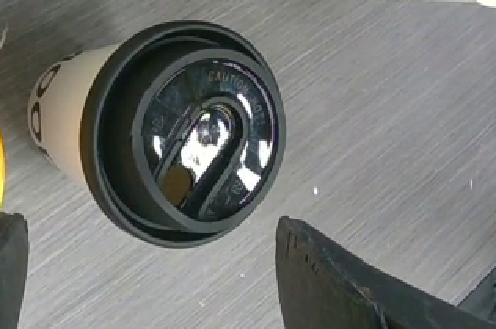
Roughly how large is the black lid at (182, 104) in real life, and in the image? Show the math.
True span ~ 8.6 cm
Edges: (182, 22), (182, 245)
Span in pixels = 245 - 22 = 223 px
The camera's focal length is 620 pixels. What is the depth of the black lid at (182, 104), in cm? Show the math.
Distance = focal length * true span / span in pixels = 620 * 8.6 / 223 = 23.9 cm
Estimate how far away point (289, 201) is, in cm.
42.2
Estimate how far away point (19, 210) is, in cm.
32.3
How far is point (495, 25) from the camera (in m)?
0.519
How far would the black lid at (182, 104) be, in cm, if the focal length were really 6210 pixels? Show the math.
Distance = focal length * true span / span in pixels = 6210 * 8.6 / 223 = 239.5 cm
